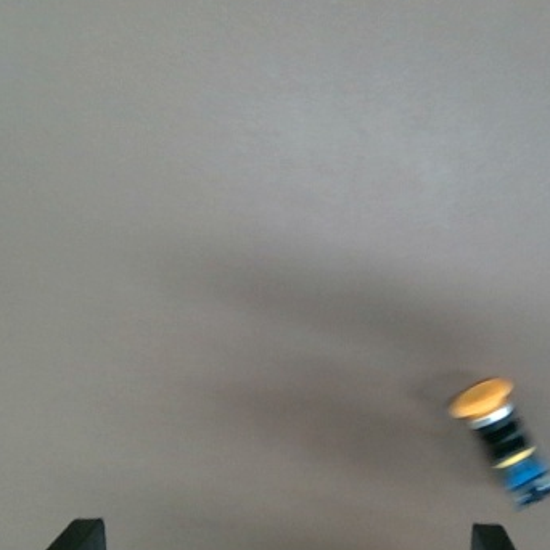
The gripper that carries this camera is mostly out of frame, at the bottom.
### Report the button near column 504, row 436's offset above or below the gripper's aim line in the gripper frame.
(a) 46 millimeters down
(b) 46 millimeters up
(a)

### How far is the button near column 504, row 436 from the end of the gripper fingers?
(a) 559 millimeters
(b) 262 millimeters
(b)

